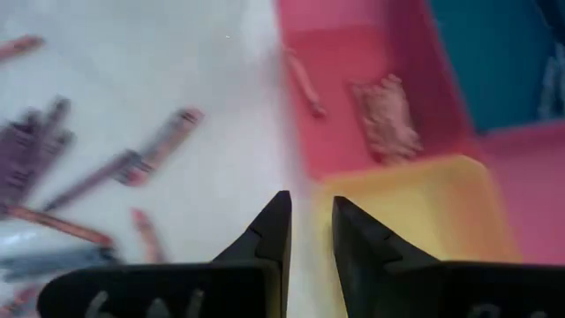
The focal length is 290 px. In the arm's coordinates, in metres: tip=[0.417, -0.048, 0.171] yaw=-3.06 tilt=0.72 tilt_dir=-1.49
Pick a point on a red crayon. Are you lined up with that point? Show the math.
Red crayon: at (16, 47)
Where the gripper would land, going straight down: (295, 242)
Gap right in the picture ≈ -0.281 m
Gap up in the picture ≈ 0.185 m
Picture right, in the arm's axes = (cos(yaw), sin(yaw)) = (cos(-3.06), sin(-3.06)) = (-0.997, -0.082)
Picture up, in the arm's axes = (-sin(yaw), cos(yaw)) = (0.082, -0.997)
Move = gap right × picture right + gap up × picture up = -0.281 × (-0.997, -0.082) + 0.185 × (0.082, -0.997) = (0.295, -0.161) m
Target = tip + move = (0.417, -0.048) + (0.295, -0.161) = (0.712, -0.209) m
Length of the move = √(0.295² + (-0.161)²) = 0.336 m
Lined up (within 0.02 m)? 0.336 ≥ 0.02, so no
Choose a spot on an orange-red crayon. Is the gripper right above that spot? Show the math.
Orange-red crayon: at (85, 233)
Where the gripper would land, going straight down: (295, 242)
Gap right in the picture ≈ -0.176 m
Gap up in the picture ≈ 0.004 m
Picture right, in the arm's axes = (cos(yaw), sin(yaw)) = (cos(-3.06), sin(-3.06)) = (-0.997, -0.082)
Picture up, in the arm's axes = (-sin(yaw), cos(yaw)) = (0.082, -0.997)
Move = gap right × picture right + gap up × picture up = -0.176 × (-0.997, -0.082) + 0.004 × (0.082, -0.997) = (0.176, 0.010) m
Target = tip + move = (0.417, -0.048) + (0.176, 0.010) = (0.593, -0.038) m
Length of the move = √(0.176² + 0.010²) = 0.176 m
Lined up (within 0.02 m)? 0.176 ≥ 0.02, so no
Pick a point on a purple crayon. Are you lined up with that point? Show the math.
Purple crayon: at (115, 166)
Where the gripper would land, going straight down: (295, 242)
Gap right in the picture ≈ -0.162 m
Gap up in the picture ≈ 0.063 m
Picture right, in the arm's axes = (cos(yaw), sin(yaw)) = (cos(-3.06), sin(-3.06)) = (-0.997, -0.082)
Picture up, in the arm's axes = (-sin(yaw), cos(yaw)) = (0.082, -0.997)
Move = gap right × picture right + gap up × picture up = -0.162 × (-0.997, -0.082) + 0.063 × (0.082, -0.997) = (0.167, -0.050) m
Target = tip + move = (0.417, -0.048) + (0.167, -0.050) = (0.584, -0.098) m
Length of the move = √(0.167² + (-0.050)²) = 0.174 m
Lined up (within 0.02 m)? 0.174 ≥ 0.02, so no
